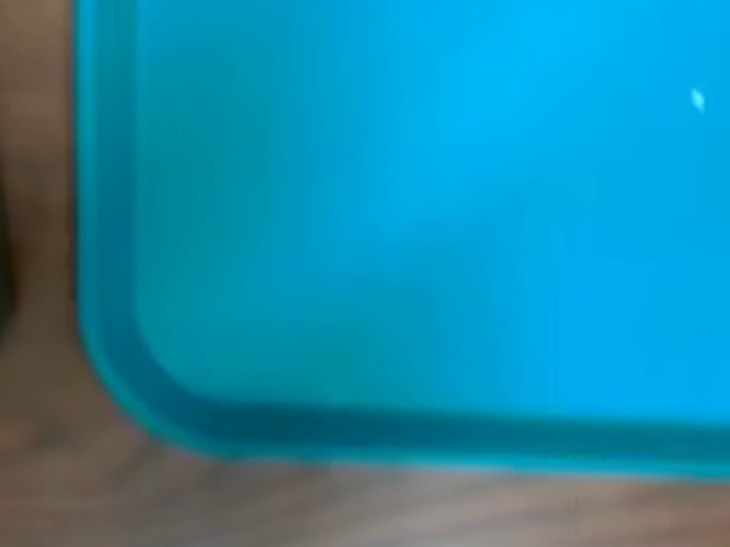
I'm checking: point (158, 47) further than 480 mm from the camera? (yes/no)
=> No
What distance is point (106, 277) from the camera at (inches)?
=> 11.3 in
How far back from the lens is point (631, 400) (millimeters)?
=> 315 mm
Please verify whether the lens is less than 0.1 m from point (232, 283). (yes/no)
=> No
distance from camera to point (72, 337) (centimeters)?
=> 30.1 cm
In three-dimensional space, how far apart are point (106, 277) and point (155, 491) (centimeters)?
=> 7.8 cm
